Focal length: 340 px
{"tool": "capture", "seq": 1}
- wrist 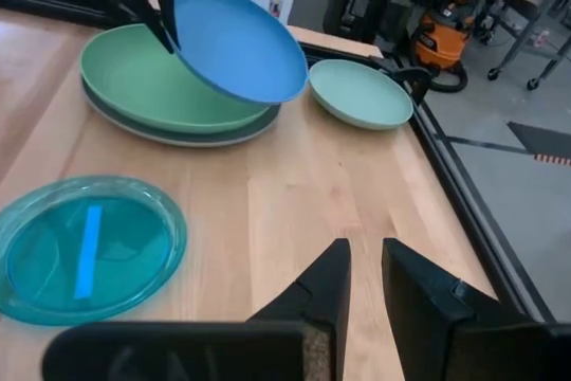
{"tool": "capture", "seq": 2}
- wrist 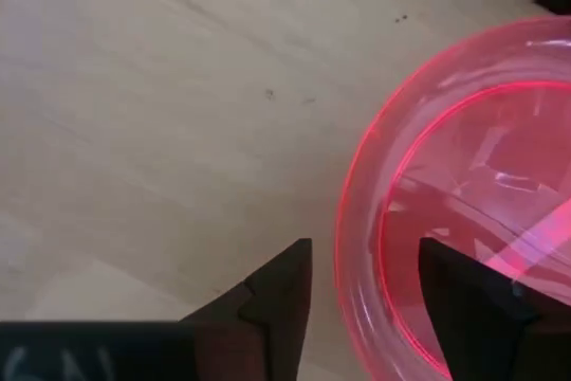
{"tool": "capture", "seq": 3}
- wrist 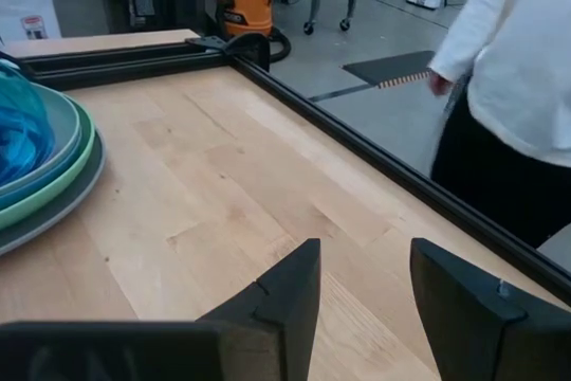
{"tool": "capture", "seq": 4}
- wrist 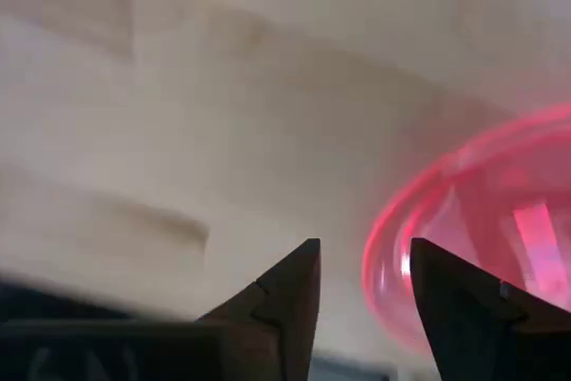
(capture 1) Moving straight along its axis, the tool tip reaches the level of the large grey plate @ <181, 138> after 0.31 meters.
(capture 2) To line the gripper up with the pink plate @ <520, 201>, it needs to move 0.06 meters right.
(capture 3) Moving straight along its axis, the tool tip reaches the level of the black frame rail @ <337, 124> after 0.38 meters.
